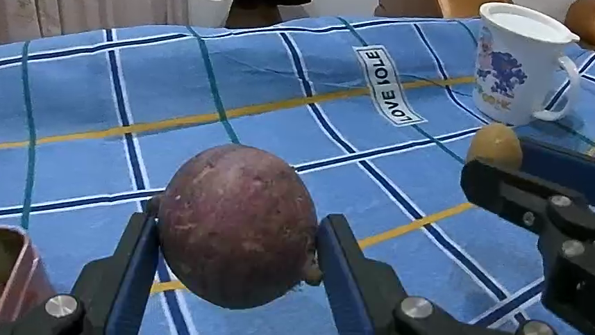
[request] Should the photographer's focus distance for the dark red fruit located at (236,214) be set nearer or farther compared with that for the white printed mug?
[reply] nearer
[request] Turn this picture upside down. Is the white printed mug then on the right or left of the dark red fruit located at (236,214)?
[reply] left
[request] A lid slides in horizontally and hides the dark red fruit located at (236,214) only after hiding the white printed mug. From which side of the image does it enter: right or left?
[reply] right
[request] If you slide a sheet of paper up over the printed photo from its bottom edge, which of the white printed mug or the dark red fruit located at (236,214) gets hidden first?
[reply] the dark red fruit
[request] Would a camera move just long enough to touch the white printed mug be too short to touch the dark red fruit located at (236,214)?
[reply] no
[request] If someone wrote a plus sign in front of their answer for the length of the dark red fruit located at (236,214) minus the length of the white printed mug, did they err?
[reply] yes
